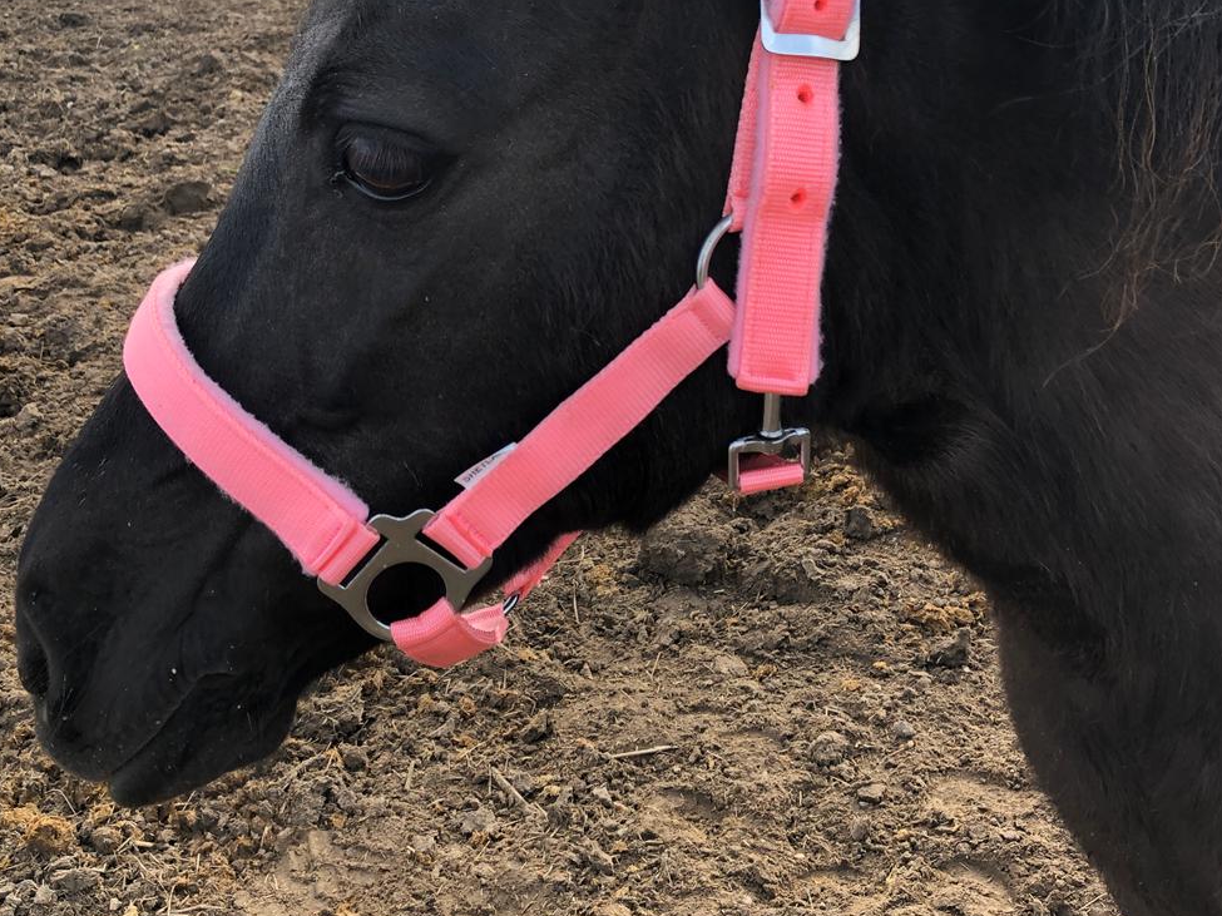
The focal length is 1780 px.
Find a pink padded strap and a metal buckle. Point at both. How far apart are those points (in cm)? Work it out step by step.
Pink padded strap: at (790, 125), depth ≈ 55.8 cm
Metal buckle: at (400, 554), depth ≈ 61.3 cm
Gap in the image plane ≈ 19.2 cm
Depth gap = 61.3 - 55.8 = 5.5 cm
Total distance = √(gap in the image plane² + depth gap²) = √(19.2² + 5.5²) = 20.0 cm
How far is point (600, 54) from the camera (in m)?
0.575
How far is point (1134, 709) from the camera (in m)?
0.622
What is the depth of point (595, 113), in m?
0.573
